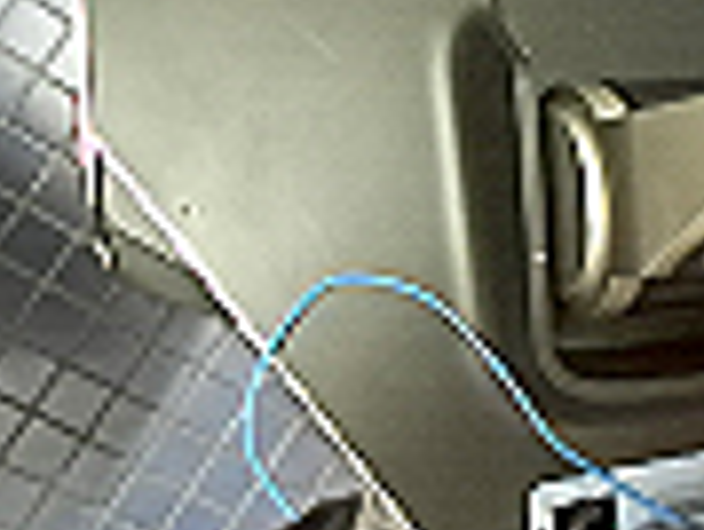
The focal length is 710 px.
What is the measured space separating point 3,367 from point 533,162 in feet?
1.742

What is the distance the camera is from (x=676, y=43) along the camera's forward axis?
0.441 m

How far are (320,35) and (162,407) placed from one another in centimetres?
43.0

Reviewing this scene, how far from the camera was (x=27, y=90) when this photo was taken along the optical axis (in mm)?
659

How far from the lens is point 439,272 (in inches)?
15.22

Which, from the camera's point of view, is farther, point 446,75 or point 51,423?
point 51,423

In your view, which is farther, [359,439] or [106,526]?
[106,526]

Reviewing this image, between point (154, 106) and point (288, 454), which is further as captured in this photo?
point (288, 454)

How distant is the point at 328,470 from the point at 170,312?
0.711ft

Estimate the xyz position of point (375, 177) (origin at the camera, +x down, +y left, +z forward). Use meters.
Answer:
(-0.047, -0.014, 0.388)

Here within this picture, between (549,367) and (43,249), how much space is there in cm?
48.7

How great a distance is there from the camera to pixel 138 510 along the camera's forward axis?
2.301 ft

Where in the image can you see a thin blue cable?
(359, 280)

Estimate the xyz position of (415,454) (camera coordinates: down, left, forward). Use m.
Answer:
(0.103, -0.035, 0.384)

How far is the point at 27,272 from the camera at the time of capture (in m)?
0.671

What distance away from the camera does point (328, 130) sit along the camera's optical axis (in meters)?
0.387

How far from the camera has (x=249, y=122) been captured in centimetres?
38.3

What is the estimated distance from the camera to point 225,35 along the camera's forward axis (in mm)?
384
